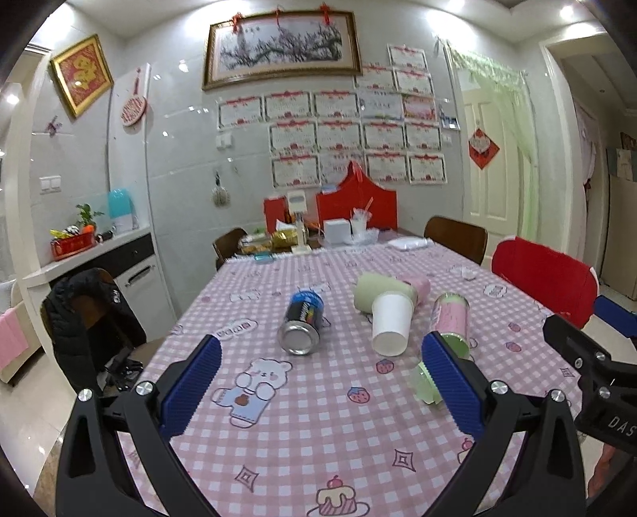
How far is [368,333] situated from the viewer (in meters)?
0.41

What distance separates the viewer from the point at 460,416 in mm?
68

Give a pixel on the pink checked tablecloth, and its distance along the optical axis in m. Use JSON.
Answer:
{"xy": [318, 418], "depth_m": 0.249}

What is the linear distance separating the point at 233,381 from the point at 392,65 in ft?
5.79

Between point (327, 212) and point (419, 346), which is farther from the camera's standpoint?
point (327, 212)

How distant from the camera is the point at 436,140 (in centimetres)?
131.2

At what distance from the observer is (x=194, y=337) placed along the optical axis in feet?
1.37

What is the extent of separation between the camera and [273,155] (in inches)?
50.07

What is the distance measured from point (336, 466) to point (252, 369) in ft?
0.65

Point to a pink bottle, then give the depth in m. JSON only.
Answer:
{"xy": [450, 316], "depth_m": 0.311}

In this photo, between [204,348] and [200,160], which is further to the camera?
[200,160]

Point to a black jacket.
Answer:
(87,318)

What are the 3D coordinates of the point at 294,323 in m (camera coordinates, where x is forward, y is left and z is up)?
(0.347, 0.037, -0.083)

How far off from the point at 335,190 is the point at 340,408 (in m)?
1.06

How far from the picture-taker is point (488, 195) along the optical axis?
1.92 m

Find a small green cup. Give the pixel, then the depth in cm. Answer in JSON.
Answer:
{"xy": [424, 385], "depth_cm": 27.2}

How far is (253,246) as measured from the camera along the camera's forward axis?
0.99 meters

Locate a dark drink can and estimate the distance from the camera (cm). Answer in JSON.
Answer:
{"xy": [301, 326], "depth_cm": 34.6}

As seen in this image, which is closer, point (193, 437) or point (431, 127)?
point (193, 437)

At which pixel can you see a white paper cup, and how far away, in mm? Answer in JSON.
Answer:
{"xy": [391, 321], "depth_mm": 343}

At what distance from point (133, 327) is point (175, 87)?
1431 millimetres

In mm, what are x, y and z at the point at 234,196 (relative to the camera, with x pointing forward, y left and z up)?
(1320, 497, 401)

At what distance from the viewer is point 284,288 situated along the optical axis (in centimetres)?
62.1
